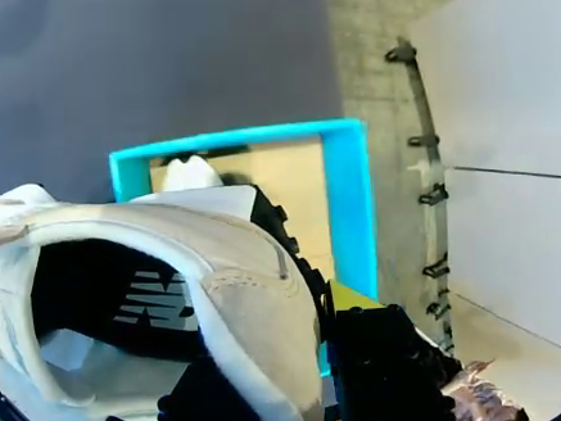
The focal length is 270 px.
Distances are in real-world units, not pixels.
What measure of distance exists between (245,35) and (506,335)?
1794 millimetres

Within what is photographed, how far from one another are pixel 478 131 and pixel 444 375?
3.857 feet

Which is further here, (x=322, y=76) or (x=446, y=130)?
(x=446, y=130)

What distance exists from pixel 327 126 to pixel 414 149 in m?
1.28

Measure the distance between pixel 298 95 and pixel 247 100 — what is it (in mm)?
87

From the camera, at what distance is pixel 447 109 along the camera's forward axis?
110.8cm

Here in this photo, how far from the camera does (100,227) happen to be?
0.272 feet

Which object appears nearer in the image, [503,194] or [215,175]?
[215,175]

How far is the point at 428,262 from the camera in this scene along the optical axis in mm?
1533

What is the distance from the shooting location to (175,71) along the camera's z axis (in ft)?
1.21

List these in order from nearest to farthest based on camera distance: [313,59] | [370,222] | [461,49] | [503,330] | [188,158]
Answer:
[370,222], [188,158], [313,59], [461,49], [503,330]

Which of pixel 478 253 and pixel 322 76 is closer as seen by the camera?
pixel 322 76

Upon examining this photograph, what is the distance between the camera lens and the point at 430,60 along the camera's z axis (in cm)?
107.3

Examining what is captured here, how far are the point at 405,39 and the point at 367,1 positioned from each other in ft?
1.03

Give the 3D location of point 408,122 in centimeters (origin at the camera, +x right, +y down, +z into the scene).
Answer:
(70.8, -48.0, 131.7)

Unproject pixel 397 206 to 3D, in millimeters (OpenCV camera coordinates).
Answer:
(643, -16, 1396)

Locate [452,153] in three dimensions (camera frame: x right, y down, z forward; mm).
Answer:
(896, -283, 1182)

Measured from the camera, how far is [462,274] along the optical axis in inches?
52.90

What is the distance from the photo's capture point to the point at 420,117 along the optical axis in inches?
52.22

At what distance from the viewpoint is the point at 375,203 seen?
1363 mm

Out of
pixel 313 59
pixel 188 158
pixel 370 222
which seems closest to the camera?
pixel 370 222

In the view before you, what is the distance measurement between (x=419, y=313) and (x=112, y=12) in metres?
2.11

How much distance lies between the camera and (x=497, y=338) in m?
1.09
